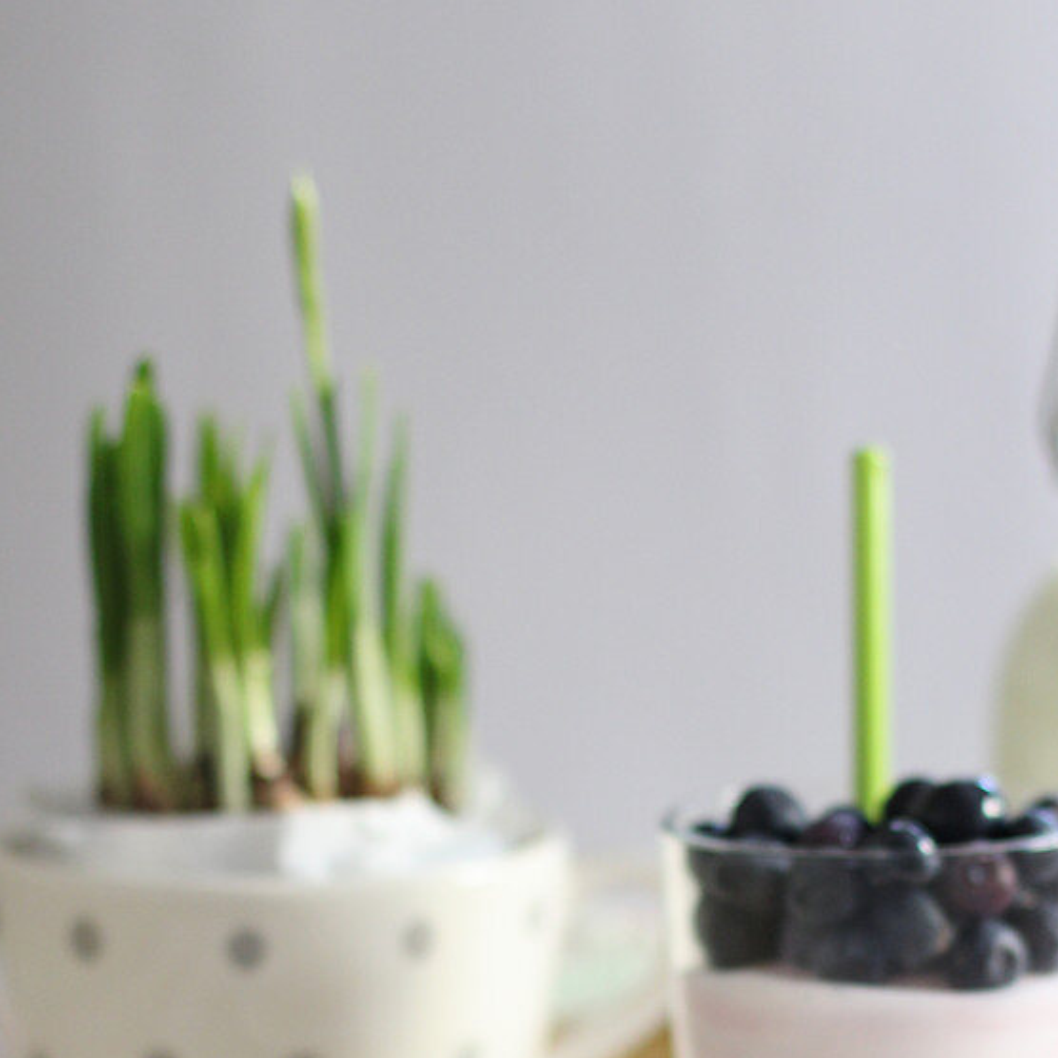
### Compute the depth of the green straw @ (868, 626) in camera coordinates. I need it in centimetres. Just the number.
63.8

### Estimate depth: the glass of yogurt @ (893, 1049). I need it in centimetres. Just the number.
60.1

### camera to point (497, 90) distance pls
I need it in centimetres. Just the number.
90.9

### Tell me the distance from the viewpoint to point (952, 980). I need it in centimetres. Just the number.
60.2

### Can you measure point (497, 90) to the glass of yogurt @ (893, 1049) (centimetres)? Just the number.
40.0

